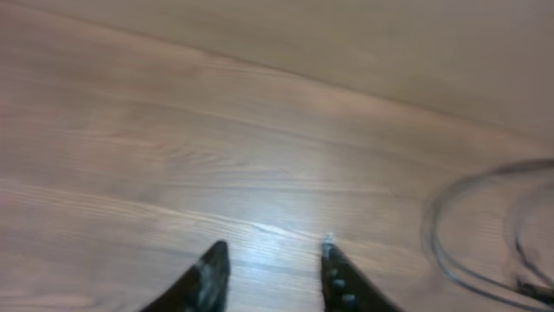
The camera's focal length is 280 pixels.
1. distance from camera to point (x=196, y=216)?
52.8 cm
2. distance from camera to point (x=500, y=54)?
56.7 cm
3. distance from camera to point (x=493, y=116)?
74.1 cm
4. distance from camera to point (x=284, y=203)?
57.6 cm
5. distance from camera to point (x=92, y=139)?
53.6 cm
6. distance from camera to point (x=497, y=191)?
71.4 cm
